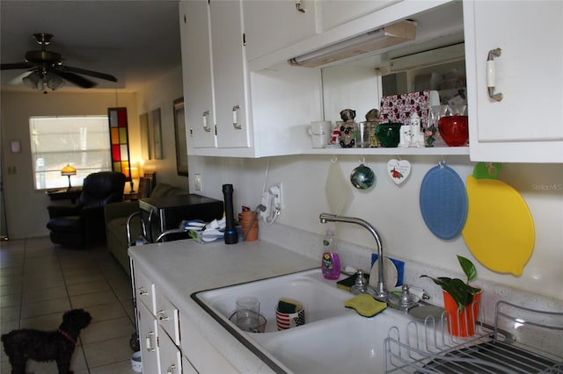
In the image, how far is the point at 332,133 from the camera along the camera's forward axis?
1772mm

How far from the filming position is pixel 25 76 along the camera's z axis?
169 inches

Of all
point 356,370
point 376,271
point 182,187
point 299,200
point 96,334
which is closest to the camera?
point 356,370

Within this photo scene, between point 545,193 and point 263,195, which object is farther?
point 263,195

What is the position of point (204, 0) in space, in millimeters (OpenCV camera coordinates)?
(-385, -934, 2344)

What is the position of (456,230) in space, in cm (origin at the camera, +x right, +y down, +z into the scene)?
(51, 13, 138)

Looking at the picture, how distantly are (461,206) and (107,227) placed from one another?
5445 millimetres

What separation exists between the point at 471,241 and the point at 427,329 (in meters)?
0.28

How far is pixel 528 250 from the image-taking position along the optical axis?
46.7 inches

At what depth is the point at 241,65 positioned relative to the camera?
196cm

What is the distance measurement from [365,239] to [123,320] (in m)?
2.72

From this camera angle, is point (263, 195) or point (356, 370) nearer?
point (356, 370)

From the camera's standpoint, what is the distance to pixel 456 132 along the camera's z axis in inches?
47.3

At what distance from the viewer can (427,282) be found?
1481 millimetres

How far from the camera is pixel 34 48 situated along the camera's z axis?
443 centimetres

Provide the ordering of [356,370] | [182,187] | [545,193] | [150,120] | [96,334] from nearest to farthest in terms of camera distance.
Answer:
[545,193], [356,370], [96,334], [182,187], [150,120]

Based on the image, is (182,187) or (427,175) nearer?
(427,175)

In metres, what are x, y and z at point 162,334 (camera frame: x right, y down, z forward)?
(-0.50, 0.62, 1.97)

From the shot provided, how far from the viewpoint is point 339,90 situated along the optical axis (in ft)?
6.13

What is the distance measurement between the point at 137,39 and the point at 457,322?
12.8 ft

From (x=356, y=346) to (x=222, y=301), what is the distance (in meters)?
0.52

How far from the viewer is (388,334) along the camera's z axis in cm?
135

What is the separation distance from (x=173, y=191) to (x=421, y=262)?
4.40 meters
